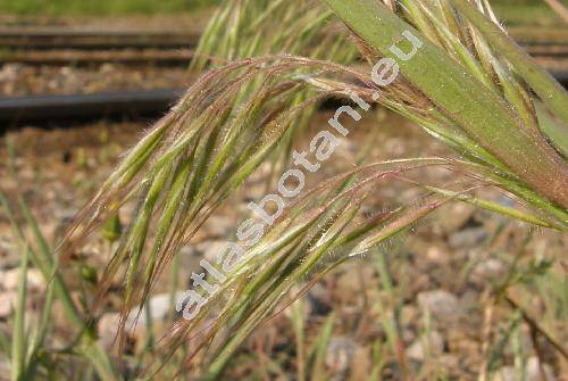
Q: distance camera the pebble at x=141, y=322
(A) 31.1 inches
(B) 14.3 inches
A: A
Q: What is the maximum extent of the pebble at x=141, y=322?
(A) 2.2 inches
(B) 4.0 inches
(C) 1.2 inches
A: A
